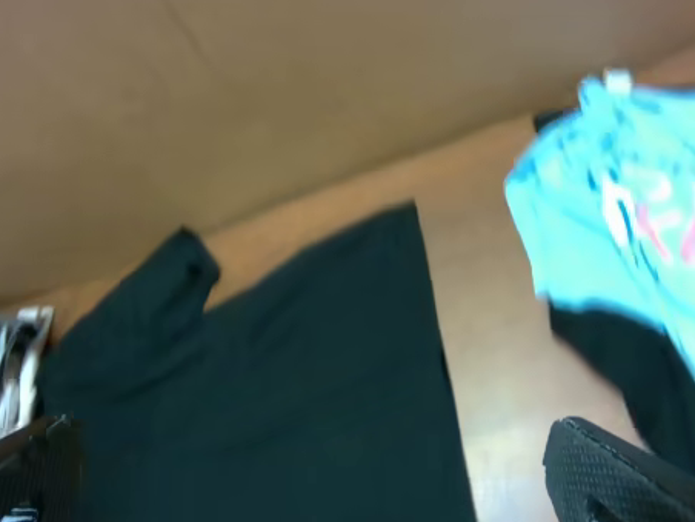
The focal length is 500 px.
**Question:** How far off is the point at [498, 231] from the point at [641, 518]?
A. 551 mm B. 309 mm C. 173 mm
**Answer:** A

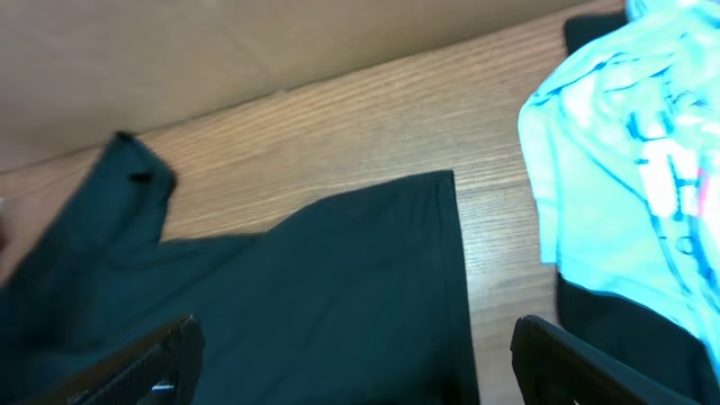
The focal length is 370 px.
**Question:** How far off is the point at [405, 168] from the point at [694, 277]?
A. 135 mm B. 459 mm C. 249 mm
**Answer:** C

